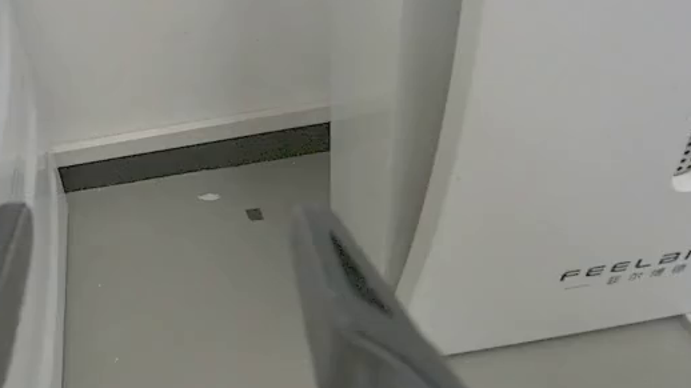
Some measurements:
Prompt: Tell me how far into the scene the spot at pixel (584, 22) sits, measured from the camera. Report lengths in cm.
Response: 41.2

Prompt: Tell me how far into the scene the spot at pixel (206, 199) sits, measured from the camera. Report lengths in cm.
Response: 78.2

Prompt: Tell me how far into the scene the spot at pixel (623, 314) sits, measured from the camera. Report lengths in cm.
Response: 62.9

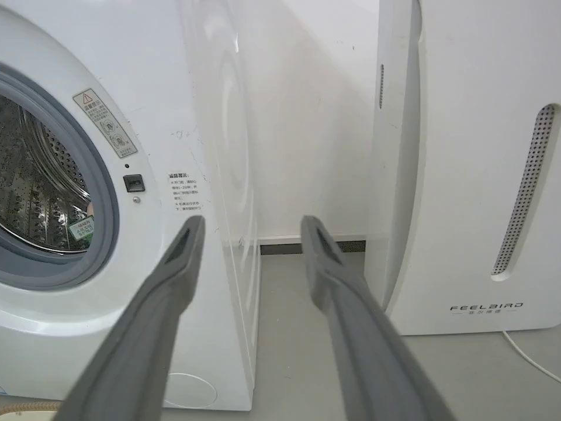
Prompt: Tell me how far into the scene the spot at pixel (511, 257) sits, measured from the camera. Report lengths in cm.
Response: 57.2

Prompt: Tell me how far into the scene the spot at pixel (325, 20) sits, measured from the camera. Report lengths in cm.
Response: 68.0

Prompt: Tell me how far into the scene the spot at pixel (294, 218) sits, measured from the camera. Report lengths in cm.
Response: 92.2

